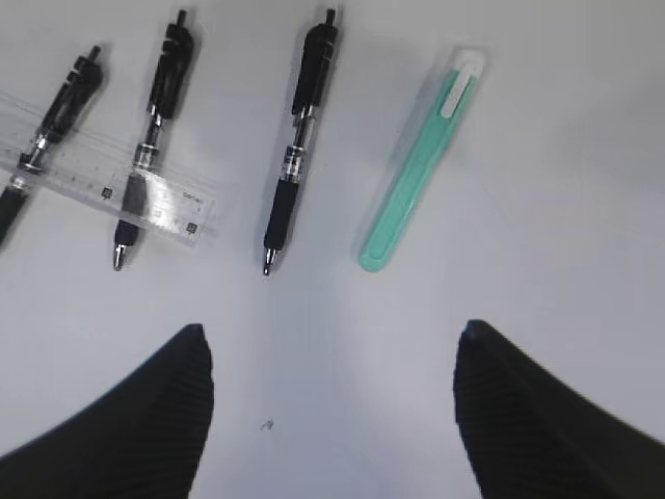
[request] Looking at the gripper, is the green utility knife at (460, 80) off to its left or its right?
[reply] Right, that's it.
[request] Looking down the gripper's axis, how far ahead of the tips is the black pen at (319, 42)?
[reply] Roughly 18.6 centimetres.
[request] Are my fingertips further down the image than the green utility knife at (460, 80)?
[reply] Yes.
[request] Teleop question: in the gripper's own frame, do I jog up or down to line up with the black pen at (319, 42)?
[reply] Go up.
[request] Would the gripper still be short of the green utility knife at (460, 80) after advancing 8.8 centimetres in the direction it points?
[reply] yes
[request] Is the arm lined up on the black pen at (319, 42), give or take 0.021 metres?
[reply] no
